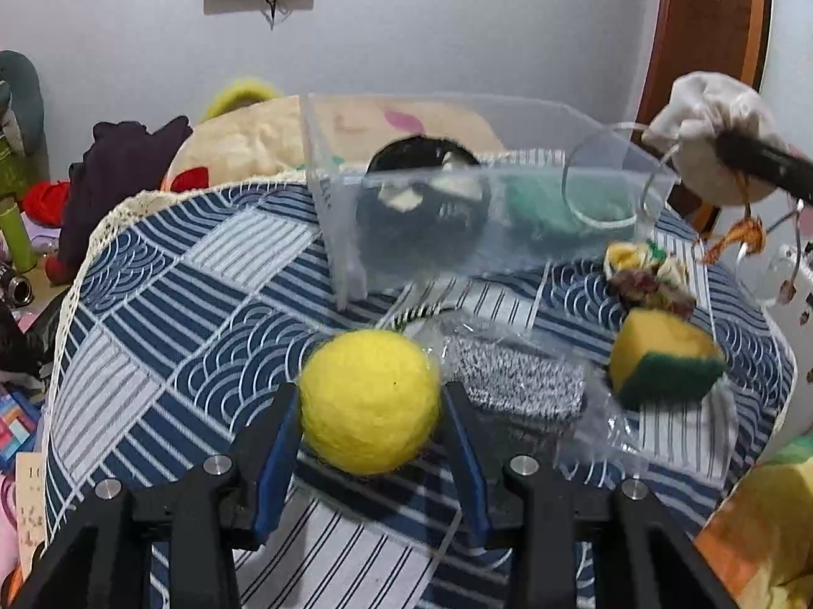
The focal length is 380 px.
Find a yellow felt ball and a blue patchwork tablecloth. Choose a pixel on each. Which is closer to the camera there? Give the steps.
Yellow felt ball: pixel (371, 402), depth ≈ 9.7 cm
Blue patchwork tablecloth: pixel (175, 343), depth ≈ 18.5 cm
Comparison: 9.7 < 18.5
Answer: yellow felt ball
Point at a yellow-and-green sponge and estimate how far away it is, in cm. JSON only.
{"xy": [664, 368], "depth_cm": 13.5}
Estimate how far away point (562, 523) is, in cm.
5.6
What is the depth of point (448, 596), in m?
0.10
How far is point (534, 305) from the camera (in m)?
0.21
